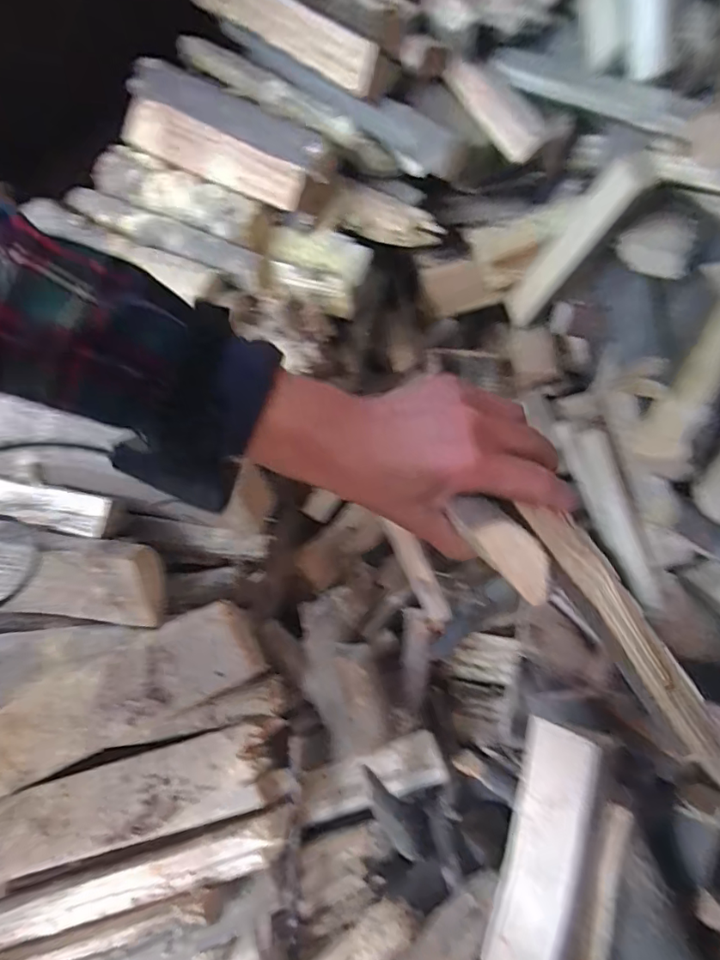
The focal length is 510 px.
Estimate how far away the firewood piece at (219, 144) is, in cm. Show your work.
Opposite edges: (130, 91), (313, 172)
Real size ≈ 19.3 cm
Apparent size = sqrt((313 - 130)^2 + (172 - 91)^2) = 200 px
Depth = focal length * real size / apparent size = 510 * 19.3 / 200 = 49.2 cm
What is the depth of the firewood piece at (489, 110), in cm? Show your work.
Opposite edges: (451, 59), (538, 151)
Real size ≈ 12.3 cm
Apparent size = sqrt((538 - 451)^2 + (151 - 59)^2) = 127 px
Depth = focal length * real size / apparent size = 510 * 12.3 / 127 = 49.4 cm
